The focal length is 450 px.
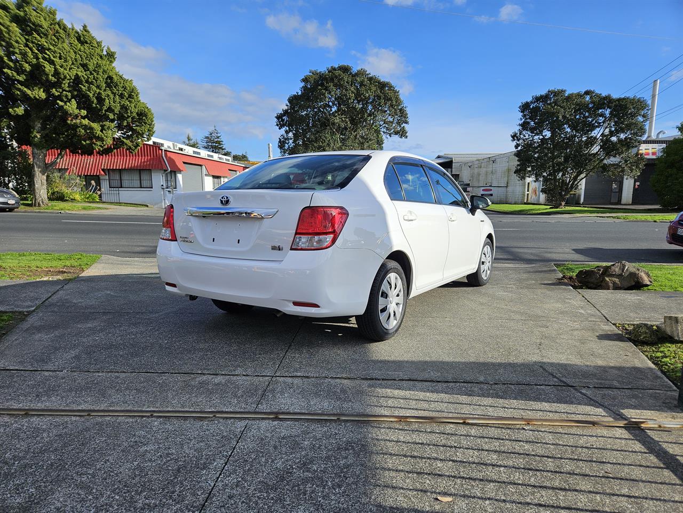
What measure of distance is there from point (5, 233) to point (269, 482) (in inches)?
538

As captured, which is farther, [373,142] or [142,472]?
[373,142]

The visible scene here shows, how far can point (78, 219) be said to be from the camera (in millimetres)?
18078

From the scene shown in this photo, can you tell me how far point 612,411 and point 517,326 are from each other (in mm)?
1674

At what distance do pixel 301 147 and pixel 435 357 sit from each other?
39124 mm

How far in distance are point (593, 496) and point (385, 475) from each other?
0.94 metres

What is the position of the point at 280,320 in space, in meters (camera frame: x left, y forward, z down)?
(0.62, 4.59, 0.65)

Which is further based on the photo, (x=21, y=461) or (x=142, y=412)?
(x=142, y=412)

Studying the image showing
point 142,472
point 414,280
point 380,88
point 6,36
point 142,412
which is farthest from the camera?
point 380,88

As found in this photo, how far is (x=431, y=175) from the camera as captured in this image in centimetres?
514

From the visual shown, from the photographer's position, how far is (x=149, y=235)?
12773 millimetres

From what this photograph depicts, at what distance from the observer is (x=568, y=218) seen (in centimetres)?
2217

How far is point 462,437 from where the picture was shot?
2.54 metres

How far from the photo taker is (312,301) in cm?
337

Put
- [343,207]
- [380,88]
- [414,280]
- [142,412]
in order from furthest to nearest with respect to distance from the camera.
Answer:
1. [380,88]
2. [414,280]
3. [343,207]
4. [142,412]

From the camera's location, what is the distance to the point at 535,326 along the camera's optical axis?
177 inches

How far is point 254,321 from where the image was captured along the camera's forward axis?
460cm

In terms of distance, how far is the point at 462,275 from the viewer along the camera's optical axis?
552 centimetres

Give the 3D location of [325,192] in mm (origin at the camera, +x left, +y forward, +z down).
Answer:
(121, 3479, -493)

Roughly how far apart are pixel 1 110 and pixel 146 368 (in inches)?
987

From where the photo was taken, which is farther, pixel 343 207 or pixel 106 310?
pixel 106 310

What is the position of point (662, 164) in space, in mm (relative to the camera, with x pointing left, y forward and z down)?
(-19212, 27125, -5469)

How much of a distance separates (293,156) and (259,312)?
172cm
